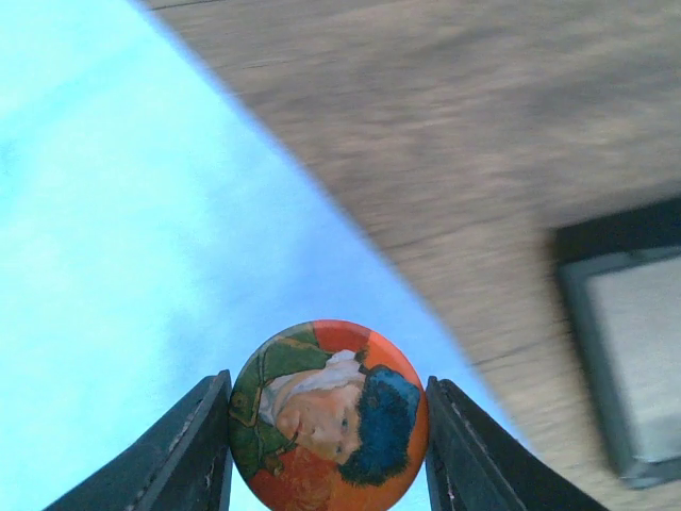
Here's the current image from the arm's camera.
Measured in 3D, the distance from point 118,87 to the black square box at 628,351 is 0.19 m.
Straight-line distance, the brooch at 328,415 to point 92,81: 0.14 m.
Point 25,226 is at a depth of 0.14 m.
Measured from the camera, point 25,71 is 0.14 m away.
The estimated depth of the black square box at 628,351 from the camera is 0.13 m.
